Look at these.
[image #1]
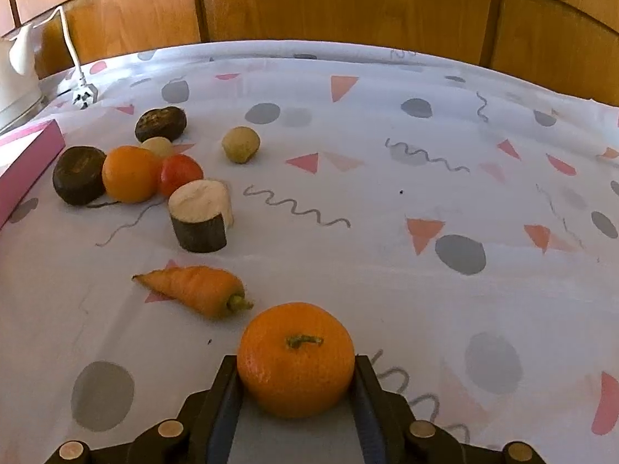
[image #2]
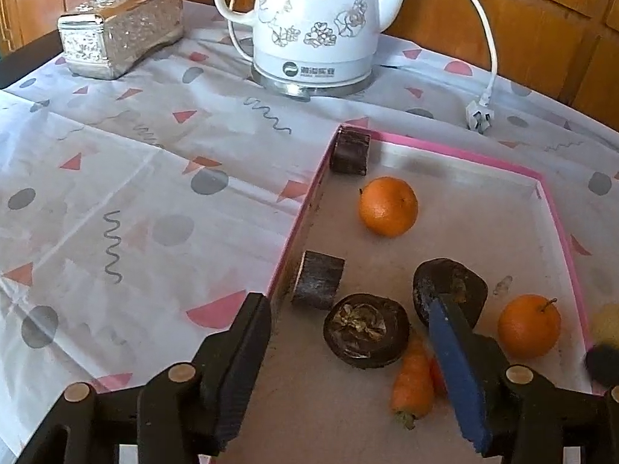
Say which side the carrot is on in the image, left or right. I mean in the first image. left
